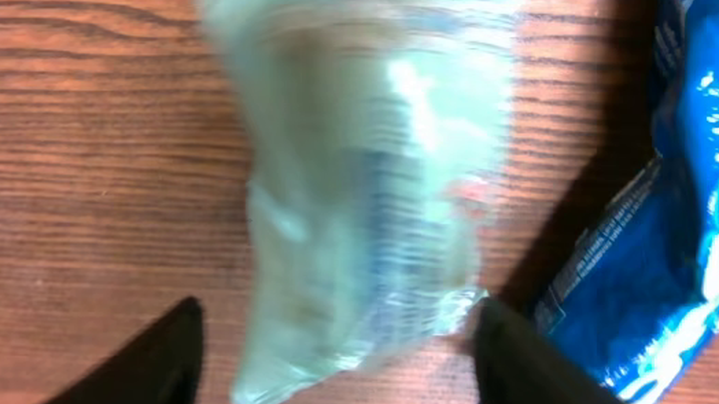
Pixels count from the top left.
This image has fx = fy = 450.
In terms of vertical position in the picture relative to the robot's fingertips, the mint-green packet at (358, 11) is further up.
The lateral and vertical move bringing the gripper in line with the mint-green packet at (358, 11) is 7 mm to the right and 57 mm up.
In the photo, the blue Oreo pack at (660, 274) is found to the right of the gripper.
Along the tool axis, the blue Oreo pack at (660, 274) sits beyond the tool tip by 9 mm.
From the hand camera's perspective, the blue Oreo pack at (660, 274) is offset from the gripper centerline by 5 mm up.
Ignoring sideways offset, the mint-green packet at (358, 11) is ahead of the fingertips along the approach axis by 55 mm.
